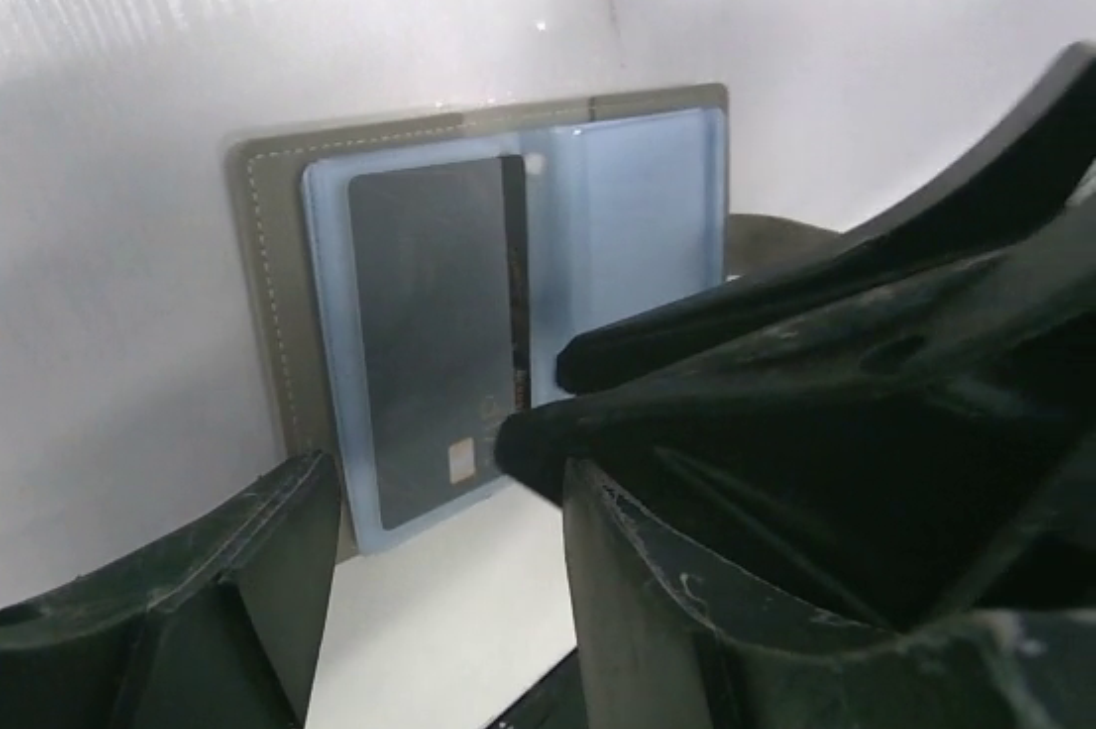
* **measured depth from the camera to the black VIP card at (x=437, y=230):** 19 centimetres
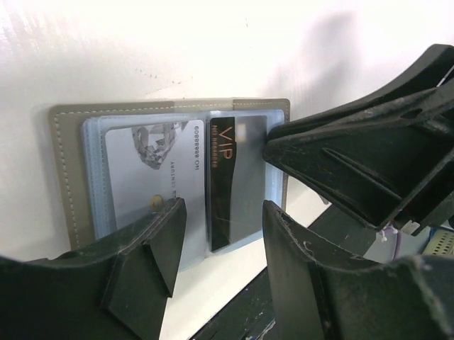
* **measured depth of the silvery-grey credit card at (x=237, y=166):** 17 centimetres
